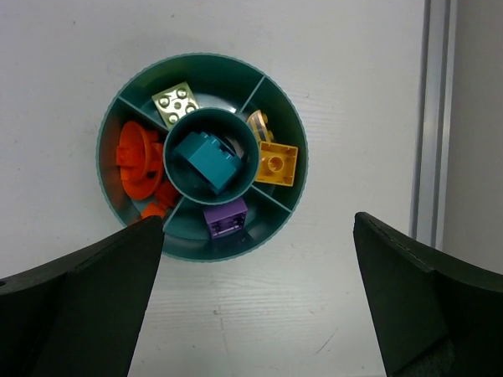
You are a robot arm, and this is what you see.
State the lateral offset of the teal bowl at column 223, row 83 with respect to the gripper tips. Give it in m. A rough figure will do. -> Roughly 0.03 meters left for the teal bowl at column 223, row 83.
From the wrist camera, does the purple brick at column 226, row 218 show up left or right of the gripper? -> Hmm, left.
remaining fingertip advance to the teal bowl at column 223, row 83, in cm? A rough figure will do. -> 16 centimeters from the fingertips.
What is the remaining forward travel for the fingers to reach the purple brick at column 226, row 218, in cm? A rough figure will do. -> Still 5 centimeters.
